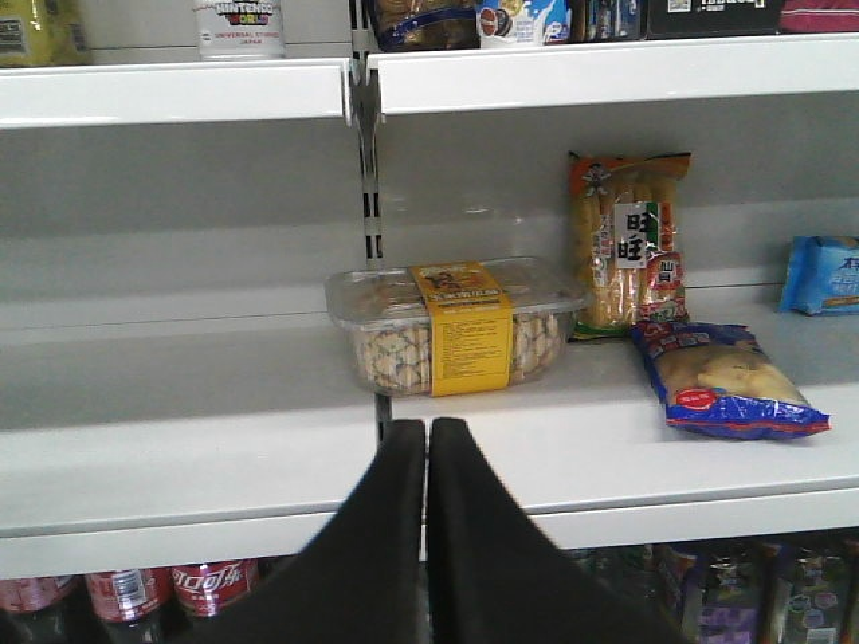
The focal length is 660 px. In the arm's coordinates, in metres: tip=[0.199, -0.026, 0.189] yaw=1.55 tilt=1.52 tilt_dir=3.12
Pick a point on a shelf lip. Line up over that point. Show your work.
Shelf lip: at (741, 66)
Where the gripper would land: below the picture
Error right in the picture ≈ 0.170 m
Error up in the picture ≈ 0.280 m
Picture right, in the arm's axes = (cos(yaw), sin(yaw)) = (cos(1.55), sin(1.55)) = (0.021, 1.000)
Picture up, in the arm's axes = (-sin(yaw), cos(yaw)) = (-1.000, 0.021)
Move = error right × picture right + error up × picture up = 0.170 × (0.021, 1.000) + 0.280 × (-1.000, 0.021) = (-0.276, 0.176) m
New position = tip + move = (0.199, -0.026) + (-0.276, 0.176) = (-0.077, 0.150) m
Length of the move = √((-0.276)² + 0.176²) = 0.327 m
Already lined up (within 0.02 m)? 0.327 ≥ 0.02, so no
